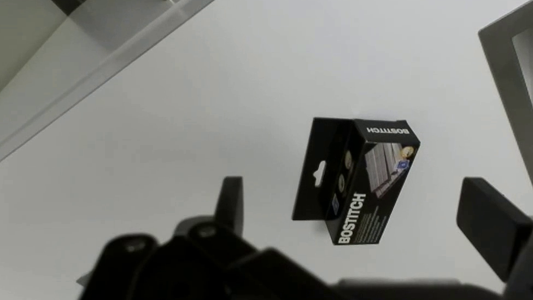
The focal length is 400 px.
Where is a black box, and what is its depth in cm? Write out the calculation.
Pixel: (350, 188)
Opposite edges: (303, 167), (400, 189)
Apparent size = √((400 − 303)² + (189 − 167)²) = 99 px
Actual size ≈ 7.7 cm
Distance = focal length × actual size ÷ apparent size = 400 × 7.7 ÷ 99 = 31.1 cm
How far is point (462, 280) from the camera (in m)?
0.452
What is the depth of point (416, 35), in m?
0.267
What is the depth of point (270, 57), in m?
0.264
